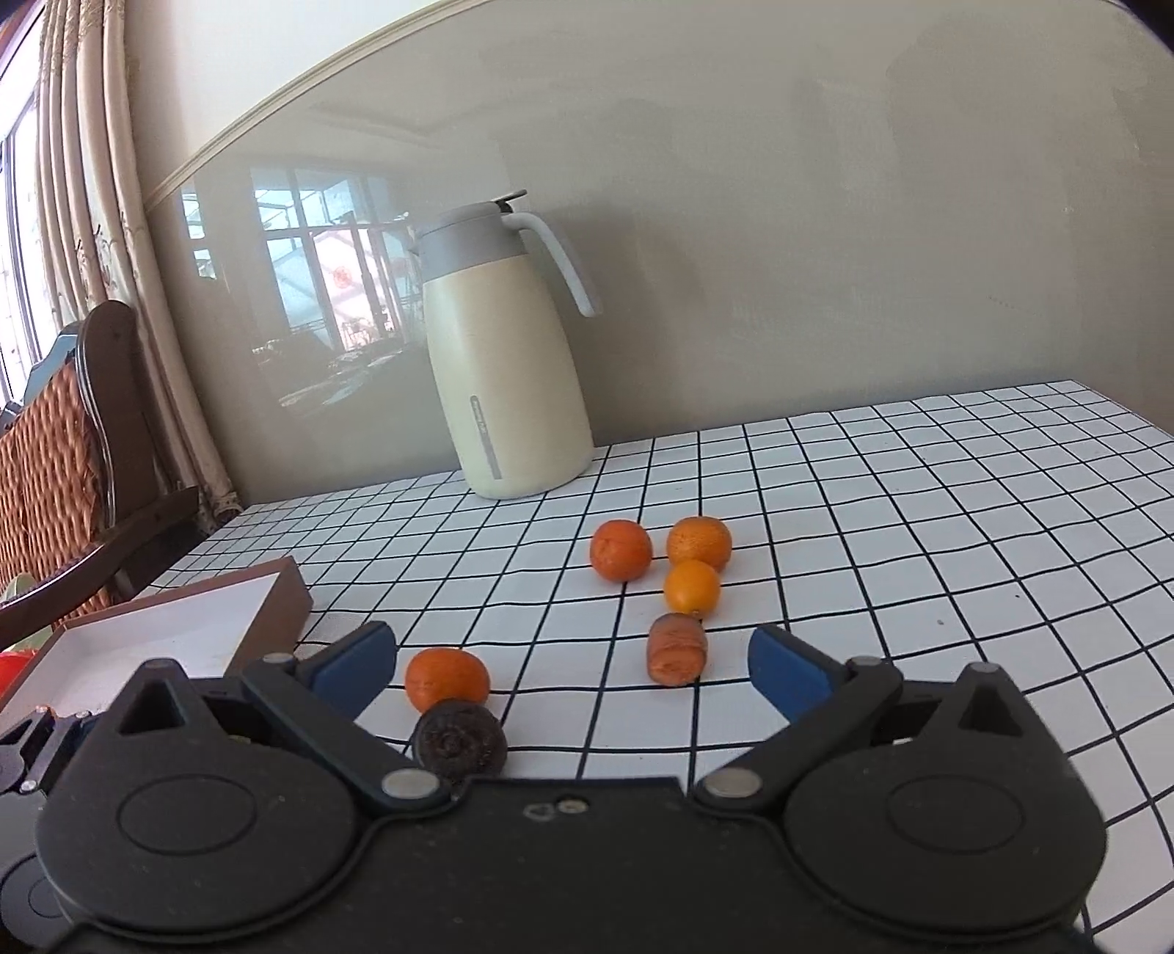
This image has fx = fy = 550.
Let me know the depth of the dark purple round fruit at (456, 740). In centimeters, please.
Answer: About 21.0cm.
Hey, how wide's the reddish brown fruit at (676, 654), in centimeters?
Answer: About 2.7cm.
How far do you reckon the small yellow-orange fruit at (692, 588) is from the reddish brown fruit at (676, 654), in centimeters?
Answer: About 5.0cm.
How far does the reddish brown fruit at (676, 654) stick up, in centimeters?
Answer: About 2.7cm.
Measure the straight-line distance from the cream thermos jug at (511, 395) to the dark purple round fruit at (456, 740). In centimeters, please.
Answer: About 31.7cm.
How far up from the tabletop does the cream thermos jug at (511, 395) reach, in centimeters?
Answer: About 25.0cm.
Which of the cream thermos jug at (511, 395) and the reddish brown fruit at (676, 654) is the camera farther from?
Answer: The cream thermos jug.
